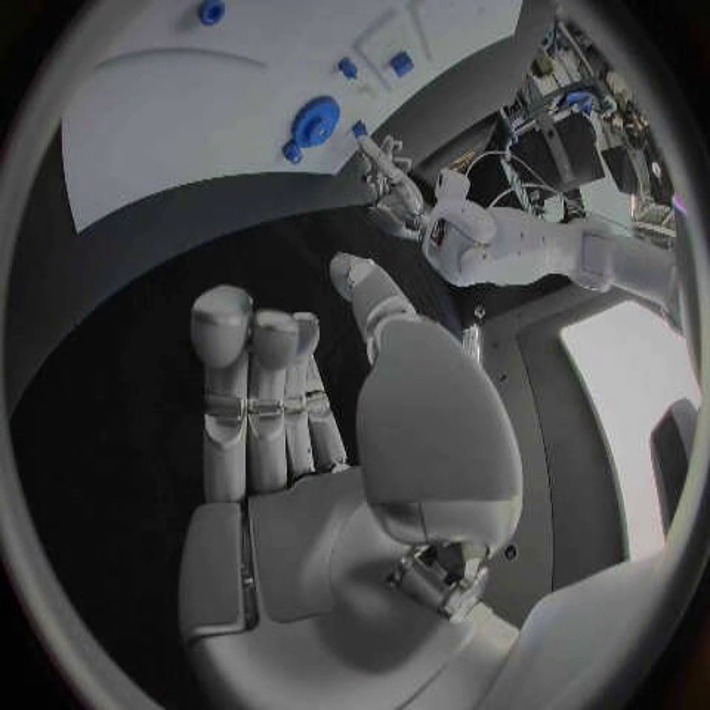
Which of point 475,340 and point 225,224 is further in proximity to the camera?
point 475,340

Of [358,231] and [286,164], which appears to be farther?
[358,231]

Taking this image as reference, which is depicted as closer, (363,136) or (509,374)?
(363,136)

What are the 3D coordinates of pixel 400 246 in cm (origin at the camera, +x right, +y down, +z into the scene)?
(47.1, -80.0, 169.6)

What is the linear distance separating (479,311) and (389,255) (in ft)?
6.515

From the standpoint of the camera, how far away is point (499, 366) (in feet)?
7.035

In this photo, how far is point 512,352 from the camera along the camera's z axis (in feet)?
6.792

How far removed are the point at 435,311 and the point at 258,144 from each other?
7.435 feet

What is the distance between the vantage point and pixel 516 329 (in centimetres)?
215.5

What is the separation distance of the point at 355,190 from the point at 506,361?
260.3 cm

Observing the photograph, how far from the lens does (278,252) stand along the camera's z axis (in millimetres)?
741

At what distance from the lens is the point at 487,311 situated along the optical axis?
2.584 m

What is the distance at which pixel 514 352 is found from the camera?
6.744 feet

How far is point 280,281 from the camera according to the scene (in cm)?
73.2

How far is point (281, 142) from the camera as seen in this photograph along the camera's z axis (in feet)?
0.573

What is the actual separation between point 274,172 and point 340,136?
0.355 ft

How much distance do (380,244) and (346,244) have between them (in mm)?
439

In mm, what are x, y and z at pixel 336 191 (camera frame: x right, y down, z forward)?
(-30, -318, 423)

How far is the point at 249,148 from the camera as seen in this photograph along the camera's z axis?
0.151 metres

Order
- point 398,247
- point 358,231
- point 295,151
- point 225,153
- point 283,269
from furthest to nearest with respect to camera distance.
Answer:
point 398,247 → point 358,231 → point 283,269 → point 295,151 → point 225,153

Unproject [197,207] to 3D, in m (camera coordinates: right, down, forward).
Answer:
(-0.179, -0.139, 0.170)

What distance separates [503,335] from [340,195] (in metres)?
2.828

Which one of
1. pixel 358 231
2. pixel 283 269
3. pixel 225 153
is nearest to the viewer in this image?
pixel 225 153
